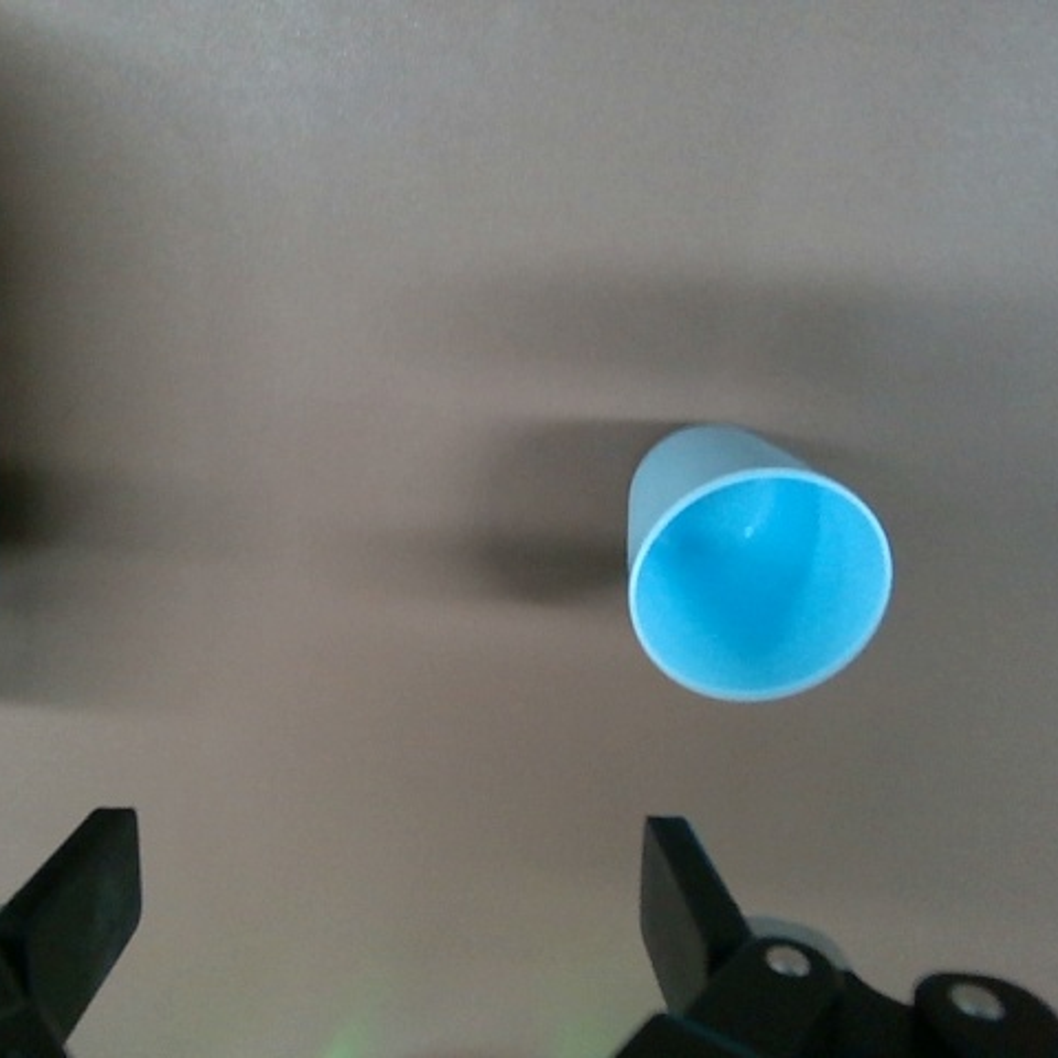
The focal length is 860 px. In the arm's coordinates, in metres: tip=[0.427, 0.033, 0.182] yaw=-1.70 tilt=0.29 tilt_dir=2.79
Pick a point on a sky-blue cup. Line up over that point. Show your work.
Sky-blue cup: pixel (759, 560)
Going straight down, the gripper lands at: (449, 519)
Gap right in the picture ≈ 0.118 m
Gap up in the picture ≈ -0.009 m
Picture right, in the arm's axes = (cos(yaw), sin(yaw)) = (cos(-1.70), sin(-1.70)) = (-0.129, -0.992)
Picture up, in the arm's axes = (-sin(yaw), cos(yaw)) = (0.992, -0.129)
Move = gap right * picture right + gap up * picture up = 0.118 * (-0.129, -0.992) + (-0.009) * (0.992, -0.129) = (-0.024, -0.116) m
Goal = tip + move = (0.427, 0.033) + (-0.024, -0.116) = (0.403, -0.083) m
Length of the move = sqrt((-0.024)^2 + (-0.116)^2) = 0.118 m
Already lined up (within 0.02 m)? 0.118 >= 0.02, so no
